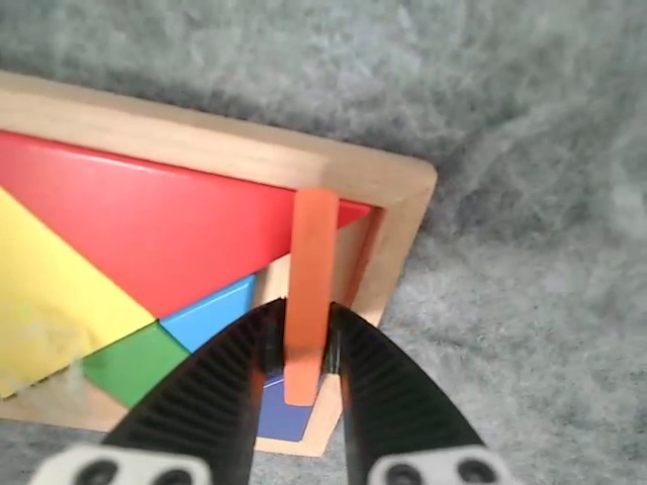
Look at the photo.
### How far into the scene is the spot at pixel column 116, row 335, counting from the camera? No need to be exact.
I'd estimate 0.13 meters.

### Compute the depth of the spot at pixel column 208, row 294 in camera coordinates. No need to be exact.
Its depth is about 0.13 meters.

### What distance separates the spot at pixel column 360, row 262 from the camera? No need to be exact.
Around 0.13 meters.

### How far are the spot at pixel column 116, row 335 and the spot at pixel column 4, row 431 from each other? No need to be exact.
approx 0.09 meters

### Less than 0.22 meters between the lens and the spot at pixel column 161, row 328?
yes

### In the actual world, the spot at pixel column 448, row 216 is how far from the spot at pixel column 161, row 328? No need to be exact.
roughly 0.09 meters

